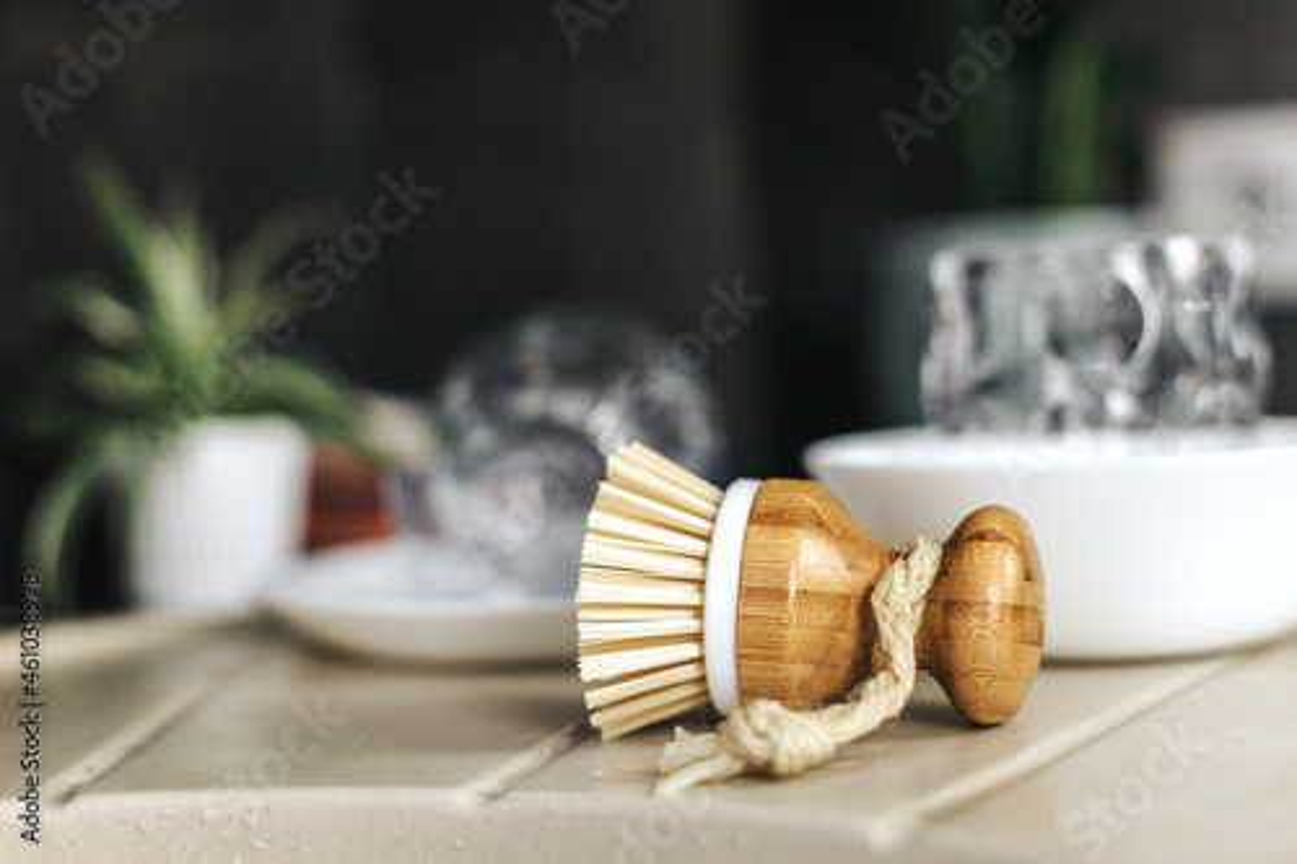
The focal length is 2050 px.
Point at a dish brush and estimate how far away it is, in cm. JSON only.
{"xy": [784, 600], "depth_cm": 40.2}
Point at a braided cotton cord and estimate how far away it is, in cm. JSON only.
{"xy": [823, 725], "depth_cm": 39.8}
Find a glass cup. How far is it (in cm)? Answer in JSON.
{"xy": [1093, 336], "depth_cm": 48.1}
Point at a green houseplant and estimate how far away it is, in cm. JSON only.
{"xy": [180, 393], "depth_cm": 83.1}
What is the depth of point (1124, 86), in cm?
101.2
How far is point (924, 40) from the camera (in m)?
1.067
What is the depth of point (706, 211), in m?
1.065
